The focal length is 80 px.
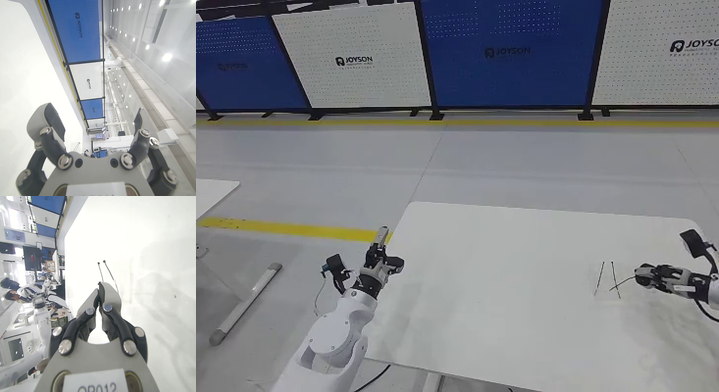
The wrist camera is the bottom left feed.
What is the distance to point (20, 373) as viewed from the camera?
58.7cm

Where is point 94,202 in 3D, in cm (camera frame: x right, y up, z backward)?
(-1.0, 27.2, -22.9)

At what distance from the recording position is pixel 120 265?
7.05 inches

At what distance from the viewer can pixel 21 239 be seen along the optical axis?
11.182 ft

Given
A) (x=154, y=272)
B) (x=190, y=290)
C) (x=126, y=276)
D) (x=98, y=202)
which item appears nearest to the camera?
(x=190, y=290)

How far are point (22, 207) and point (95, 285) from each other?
5.63m

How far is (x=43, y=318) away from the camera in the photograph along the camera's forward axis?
2.230ft

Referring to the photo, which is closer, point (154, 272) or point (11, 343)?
point (154, 272)

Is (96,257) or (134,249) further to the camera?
(96,257)

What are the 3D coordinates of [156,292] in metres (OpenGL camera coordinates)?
(0.089, 0.003, -0.118)

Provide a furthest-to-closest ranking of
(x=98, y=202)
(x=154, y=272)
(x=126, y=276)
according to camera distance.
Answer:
(x=98, y=202) > (x=126, y=276) > (x=154, y=272)

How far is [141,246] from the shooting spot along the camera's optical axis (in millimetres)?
129

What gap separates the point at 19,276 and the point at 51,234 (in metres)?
2.32

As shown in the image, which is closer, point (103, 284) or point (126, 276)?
point (103, 284)

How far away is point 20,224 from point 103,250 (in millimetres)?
5550

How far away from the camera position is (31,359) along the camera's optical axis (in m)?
0.66

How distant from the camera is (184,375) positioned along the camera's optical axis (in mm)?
100

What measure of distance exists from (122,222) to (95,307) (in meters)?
0.18

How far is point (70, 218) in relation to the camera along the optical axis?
2.18 m

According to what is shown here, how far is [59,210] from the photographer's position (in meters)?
2.48

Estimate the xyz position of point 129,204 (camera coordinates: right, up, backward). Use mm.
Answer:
(59, 166, -137)

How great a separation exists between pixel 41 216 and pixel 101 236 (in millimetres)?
3976

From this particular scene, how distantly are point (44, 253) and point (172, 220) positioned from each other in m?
4.43
